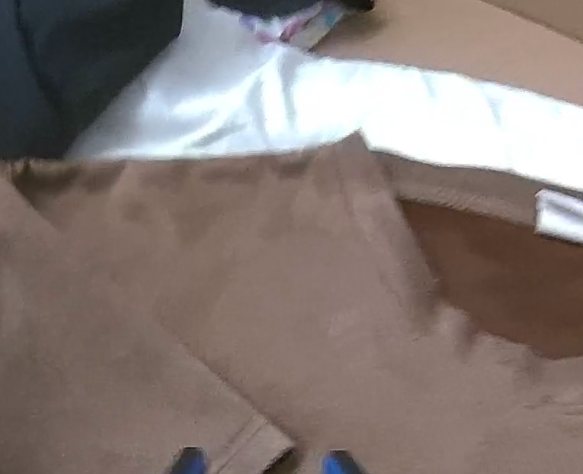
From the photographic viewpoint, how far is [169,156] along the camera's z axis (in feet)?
0.91

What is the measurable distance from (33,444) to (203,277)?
10.1 cm

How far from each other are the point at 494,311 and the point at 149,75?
0.22m

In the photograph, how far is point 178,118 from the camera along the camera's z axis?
0.30m

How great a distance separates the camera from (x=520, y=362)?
0.637ft

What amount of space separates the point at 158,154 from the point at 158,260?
2.65 inches

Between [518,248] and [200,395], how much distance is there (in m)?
0.14

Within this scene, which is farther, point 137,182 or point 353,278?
point 137,182

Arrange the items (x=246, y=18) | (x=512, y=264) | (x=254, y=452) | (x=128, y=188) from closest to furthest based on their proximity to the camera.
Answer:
(x=254, y=452)
(x=512, y=264)
(x=128, y=188)
(x=246, y=18)

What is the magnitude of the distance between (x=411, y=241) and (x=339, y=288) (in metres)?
0.04

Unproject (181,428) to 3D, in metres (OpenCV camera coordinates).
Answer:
(-0.041, 0.071, 0.200)

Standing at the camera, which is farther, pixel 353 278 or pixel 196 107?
pixel 196 107

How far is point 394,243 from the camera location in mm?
228

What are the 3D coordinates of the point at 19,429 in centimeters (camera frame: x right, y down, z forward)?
(-11.4, 7.7, 20.7)

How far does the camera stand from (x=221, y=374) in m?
0.21

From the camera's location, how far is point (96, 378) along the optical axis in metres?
0.22

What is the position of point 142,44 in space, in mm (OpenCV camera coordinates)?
(-80, -108, 293)

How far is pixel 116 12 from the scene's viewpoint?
281mm

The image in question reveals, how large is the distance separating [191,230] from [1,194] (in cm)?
10.0

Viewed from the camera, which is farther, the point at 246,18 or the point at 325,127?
the point at 246,18

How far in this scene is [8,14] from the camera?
27.5cm

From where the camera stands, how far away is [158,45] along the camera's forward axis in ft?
0.98

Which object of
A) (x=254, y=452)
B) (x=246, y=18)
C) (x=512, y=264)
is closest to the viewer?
(x=254, y=452)
